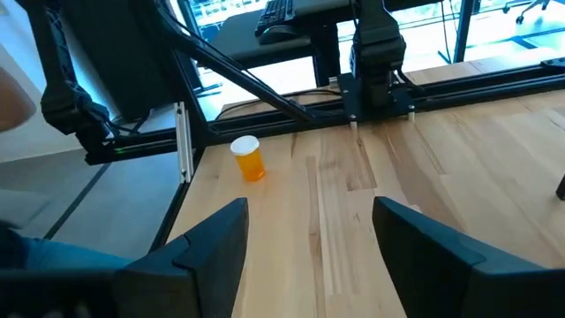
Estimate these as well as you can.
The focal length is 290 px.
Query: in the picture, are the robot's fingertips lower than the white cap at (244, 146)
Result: Yes.
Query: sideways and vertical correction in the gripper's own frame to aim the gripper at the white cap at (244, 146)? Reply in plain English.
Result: The alignment correction needed for the white cap at (244, 146) in the gripper frame is 80 millimetres to the left and 83 millimetres down.
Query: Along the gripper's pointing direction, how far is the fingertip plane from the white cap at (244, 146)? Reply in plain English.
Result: The approach-axis offset between the TCP and the white cap at (244, 146) is 332 millimetres.
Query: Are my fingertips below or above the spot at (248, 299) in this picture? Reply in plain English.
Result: In the picture, the fingertips are above the spot at (248, 299).
